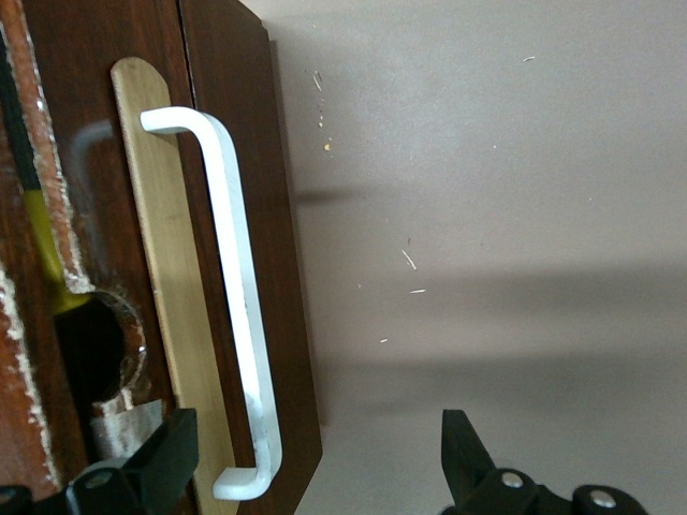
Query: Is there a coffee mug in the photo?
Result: No, there is no coffee mug in view.
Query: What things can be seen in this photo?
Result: In view are a dark brown wooden piece with a round hole, a light wooden strip, a white handle, a pale surface with small scraps on it, and black gripper fingers at the bottom.
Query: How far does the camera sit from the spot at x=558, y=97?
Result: roughly 25.6 cm
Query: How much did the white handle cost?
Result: The photo can't show what the white handle cost.
